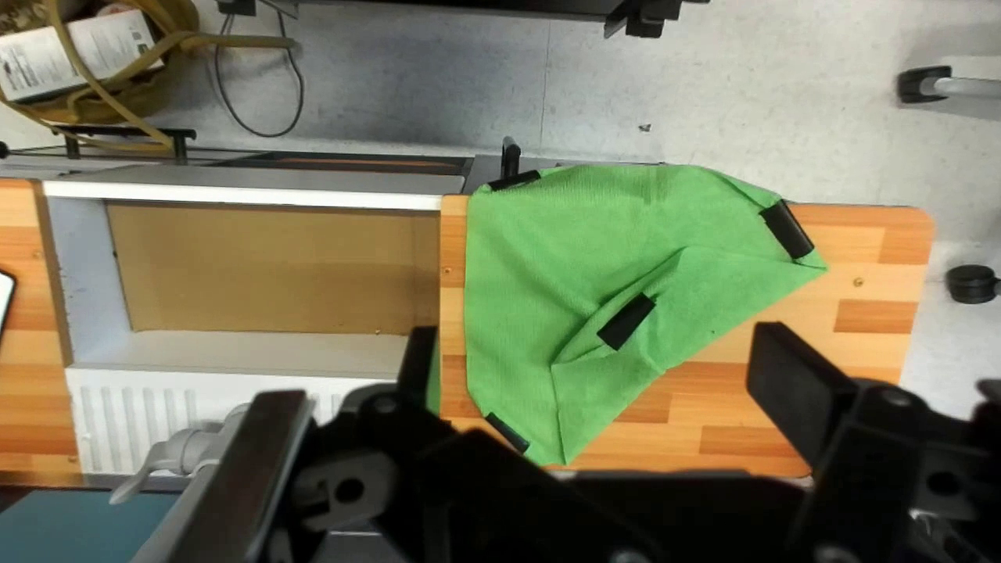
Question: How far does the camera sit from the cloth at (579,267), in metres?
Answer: 0.478 metres

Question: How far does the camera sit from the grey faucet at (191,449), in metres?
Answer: 0.526 metres

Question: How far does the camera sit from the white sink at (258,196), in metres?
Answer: 0.507 metres

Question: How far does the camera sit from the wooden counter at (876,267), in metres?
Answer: 0.480 metres

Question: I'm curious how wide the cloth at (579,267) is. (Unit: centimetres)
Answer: 27.1 centimetres

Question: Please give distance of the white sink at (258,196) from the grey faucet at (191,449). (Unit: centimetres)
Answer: 24.0 centimetres

